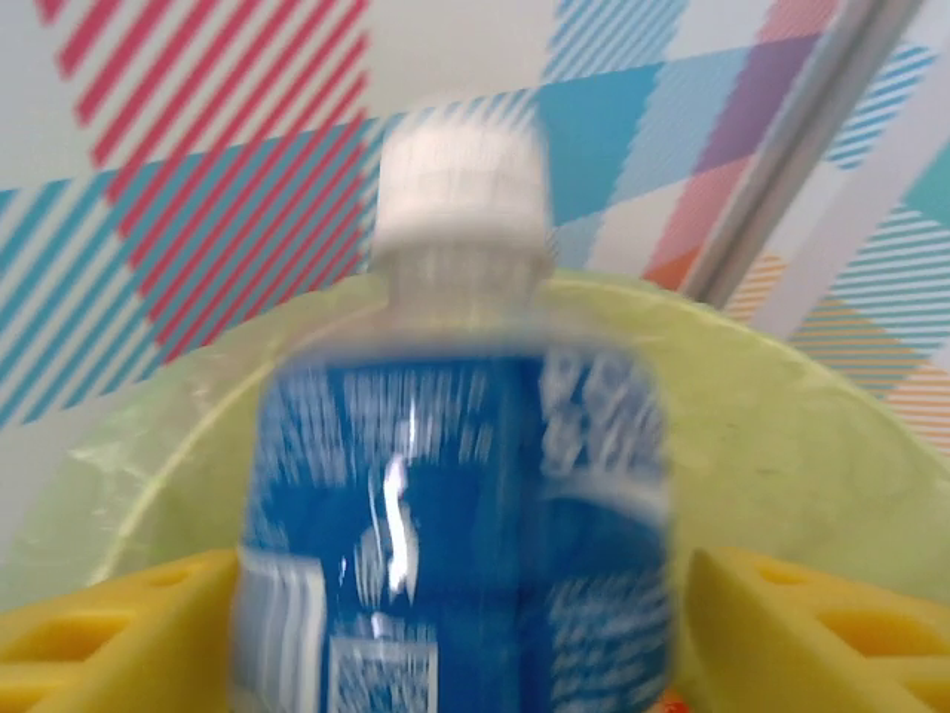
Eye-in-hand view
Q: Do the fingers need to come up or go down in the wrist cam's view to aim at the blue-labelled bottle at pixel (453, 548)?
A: up
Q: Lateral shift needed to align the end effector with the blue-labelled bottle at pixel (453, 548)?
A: 0.2 cm left
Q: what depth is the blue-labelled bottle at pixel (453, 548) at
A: around 6.7 cm
